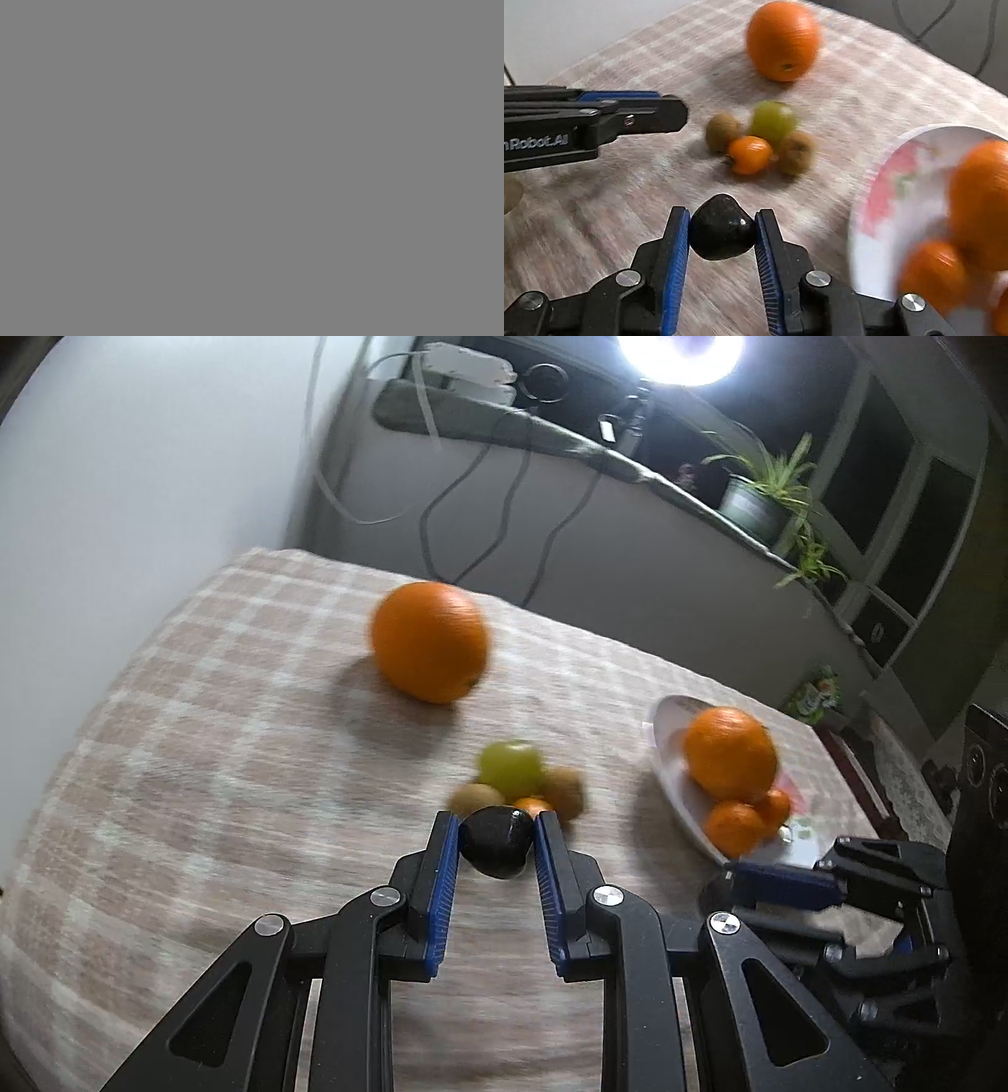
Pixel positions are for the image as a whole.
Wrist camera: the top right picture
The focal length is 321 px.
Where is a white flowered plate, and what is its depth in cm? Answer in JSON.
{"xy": [898, 172], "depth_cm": 15.8}
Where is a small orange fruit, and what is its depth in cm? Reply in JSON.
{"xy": [750, 155], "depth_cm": 19.3}
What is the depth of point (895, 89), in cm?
24.7
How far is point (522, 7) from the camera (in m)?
0.278
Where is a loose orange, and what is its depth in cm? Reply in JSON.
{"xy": [784, 40], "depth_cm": 23.3}
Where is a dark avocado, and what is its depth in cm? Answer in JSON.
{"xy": [721, 227], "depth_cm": 11.3}
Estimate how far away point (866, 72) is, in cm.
26.5
